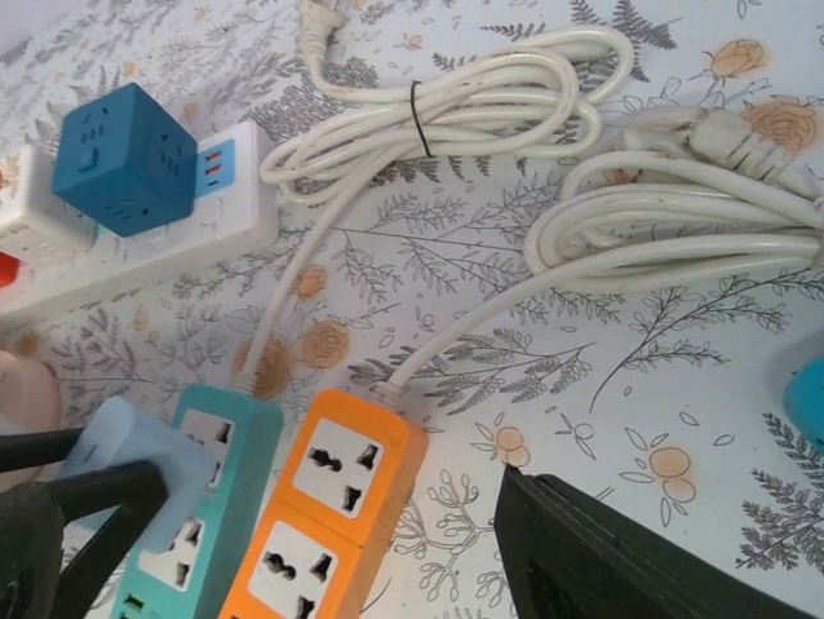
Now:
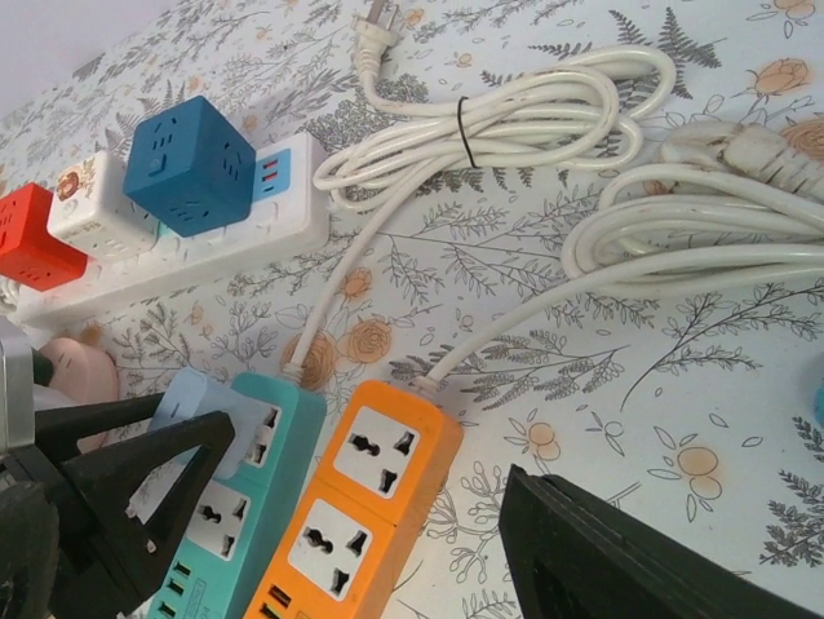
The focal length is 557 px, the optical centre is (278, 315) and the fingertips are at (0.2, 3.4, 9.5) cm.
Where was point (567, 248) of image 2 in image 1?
[530, 241]
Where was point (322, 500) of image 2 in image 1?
[282, 522]
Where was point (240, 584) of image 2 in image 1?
[198, 617]
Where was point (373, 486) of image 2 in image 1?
[337, 505]
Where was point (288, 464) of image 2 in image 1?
[244, 483]
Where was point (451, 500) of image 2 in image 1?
[418, 513]
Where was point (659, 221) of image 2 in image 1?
[623, 212]
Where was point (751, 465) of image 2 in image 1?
[724, 465]
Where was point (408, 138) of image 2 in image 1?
[360, 126]
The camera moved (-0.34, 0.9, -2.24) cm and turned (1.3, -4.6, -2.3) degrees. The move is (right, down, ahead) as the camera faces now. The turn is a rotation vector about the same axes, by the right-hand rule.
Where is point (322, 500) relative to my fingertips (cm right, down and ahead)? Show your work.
Match in image 1: (282, 522)
Lens distortion: small
With the camera's turn undone = (282, 522) rotated by (-1.3, 4.6, 2.3) degrees = (318, 538)
Disparity in y = 538 − 500 = 38 px
Pixels from centre = 538 − 315 = 223 px
Depth = (focal length × move down − pixels from centre × move ahead) / disparity = (557 × 0.9 − 223 × (-2.24)) / 38 = (501.3 − (-499.52)) / 38 = 1000.82 / 38 = 26.3 cm
Right of the camera = (x − centre x) × depth / focal length = (322 − 278) × 26.3 / 557 = 2.1 cm
Down from the camera = (y − centre y) × depth / focal length = (500 − 315) × 26.3 / 557 = 8.7 cm
From the fingertips = (right, down, depth) − fingertips = (2.1, 8.7, 26.3) − (0.2, 3.4, 9.5) = (1.9, 5.3, 16.8) cm
Between the fingers? no
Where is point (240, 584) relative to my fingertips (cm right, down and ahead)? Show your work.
Match in image 1: (198, 617)
Lens distortion: small
With the camera's turn undone = (198, 617) rotated by (-1.3, 4.6, 2.3) degrees = (230, 628)
Disparity in y = 628 − 584 = 44 px
Pixels from centre = 628 − 315 = 313 px
Depth = (focal length × move down − pixels from centre × move ahead) / disparity = (557 × 0.9 − 313 × (-2.24)) / 44 = (501.3 − (-701.12)) / 44 = 1202.42 / 44 = 27.3 cm
Right of the camera = (x − centre x) × depth / focal length = (240 − 278) × 27.3 / 557 = -1.9 cm
Down from the camera = (y − centre y) × depth / focal length = (584 − 315) × 27.3 / 557 = 13.2 cm
From the fingertips = (right, down, depth) − fingertips = (-1.9, 13.2, 27.3) − (0.2, 3.4, 9.5) = (-2.1, 9.8, 17.8) cm
Between the fingers? no
